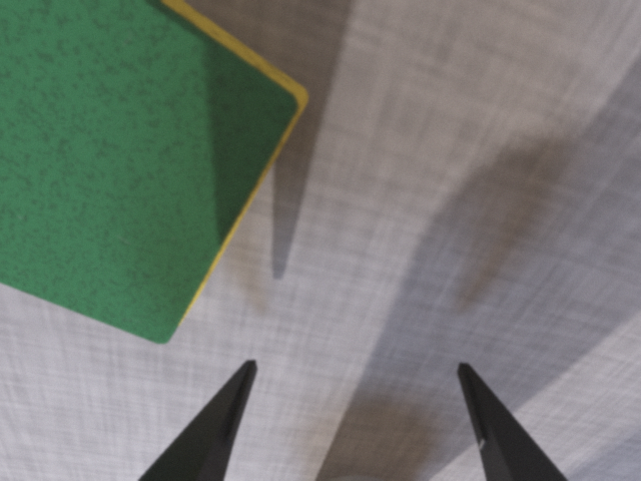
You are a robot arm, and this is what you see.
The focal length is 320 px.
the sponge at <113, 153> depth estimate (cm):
7.7
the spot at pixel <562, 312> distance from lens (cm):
11.6
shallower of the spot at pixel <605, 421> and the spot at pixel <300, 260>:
spot at pixel <300, 260>
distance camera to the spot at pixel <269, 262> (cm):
11.8
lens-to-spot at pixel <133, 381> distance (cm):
15.7
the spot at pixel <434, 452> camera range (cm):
17.1
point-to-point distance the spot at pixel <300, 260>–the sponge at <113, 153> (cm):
6.1
